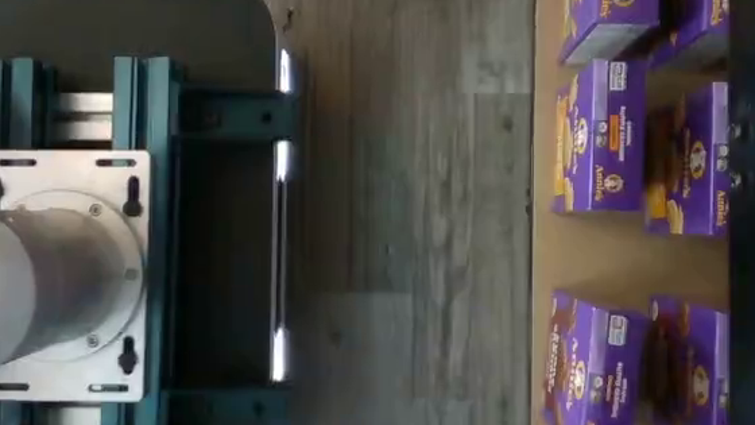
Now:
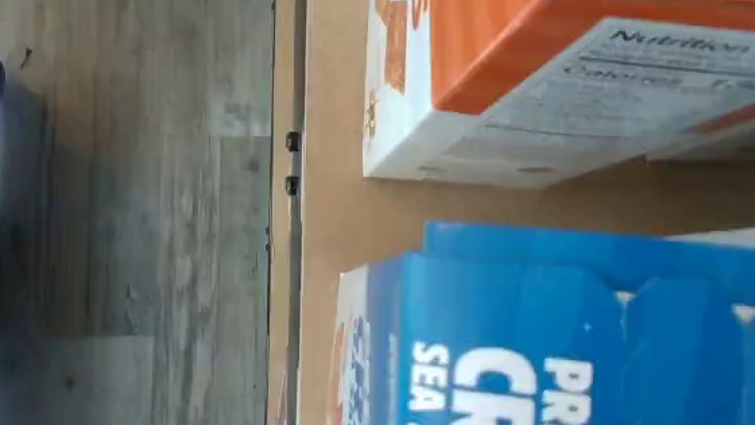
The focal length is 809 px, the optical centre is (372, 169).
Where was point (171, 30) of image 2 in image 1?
out of view
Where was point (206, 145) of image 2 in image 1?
[460, 103]
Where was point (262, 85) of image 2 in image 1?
[516, 41]
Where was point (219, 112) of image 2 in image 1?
[472, 69]
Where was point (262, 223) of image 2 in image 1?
[518, 184]
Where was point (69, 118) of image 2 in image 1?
[328, 78]
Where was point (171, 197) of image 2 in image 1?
[427, 157]
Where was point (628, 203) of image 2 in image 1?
out of view
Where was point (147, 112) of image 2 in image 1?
[402, 71]
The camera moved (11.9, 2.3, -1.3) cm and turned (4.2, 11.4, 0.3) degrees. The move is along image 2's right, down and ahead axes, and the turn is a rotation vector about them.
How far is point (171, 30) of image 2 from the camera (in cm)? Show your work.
In image 1: out of view, so can't triangulate
Depth by eye ~ 105.2 cm
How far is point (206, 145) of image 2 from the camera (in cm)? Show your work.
In image 1: (460, 103)
Lens distortion: small
With the camera's turn undone = (460, 103) rotated by (-4.2, -11.4, -0.3) degrees = (298, 163)
Shift in x = 298 - 206 = 92 px
Pixels from centre = 298 - 372 = -74 px
Depth = (focal length * move right - pixels from centre * move ahead) / shift = (809 * 11.9 - (-74) * (-1.3)) / 92 = (9627.1 - 96.2) / 92 = 9530.9 / 92 = 103.6 cm
